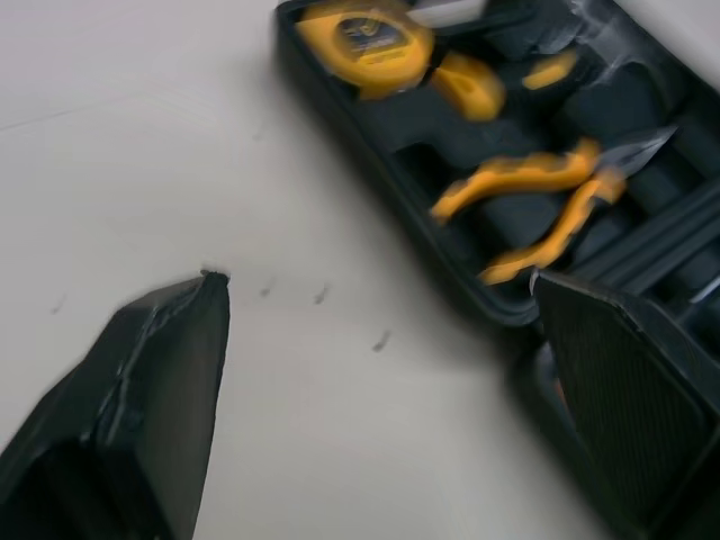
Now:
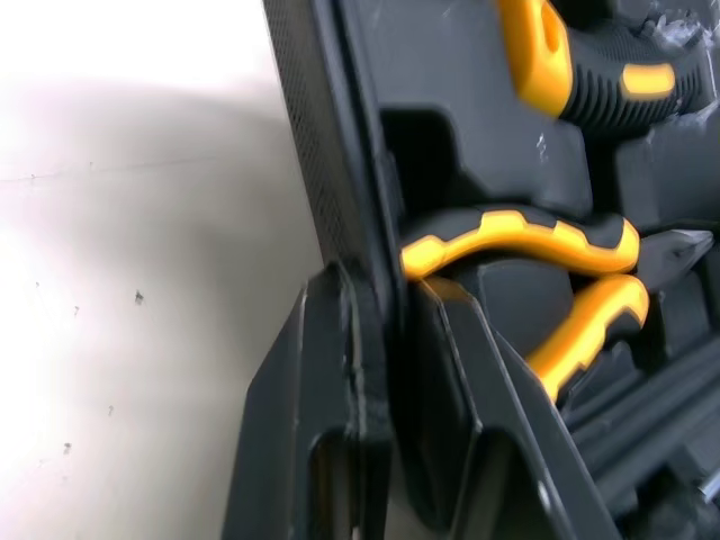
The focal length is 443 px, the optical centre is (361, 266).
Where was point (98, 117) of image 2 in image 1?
[241, 40]
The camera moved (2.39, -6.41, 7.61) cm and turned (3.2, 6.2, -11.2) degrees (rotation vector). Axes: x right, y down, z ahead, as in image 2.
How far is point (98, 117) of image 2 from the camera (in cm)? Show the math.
Same point in image 1: (241, 40)
Lens distortion: small
With the camera's turn undone = (241, 40) rotated by (-3.2, -6.2, 11.2) degrees = (237, 41)
Parallax in x = 237 - 98 = 139 px
Pixels from centre = 237 - 361 = -124 px
Depth = (focal length × move right - pixels from centre × move ahead) / parallax = (443 × 2.39 - (-124) × 7.61) / 139 = (1058.77 - (-943.64)) / 139 = 2002.41 / 139 = 14.4 cm
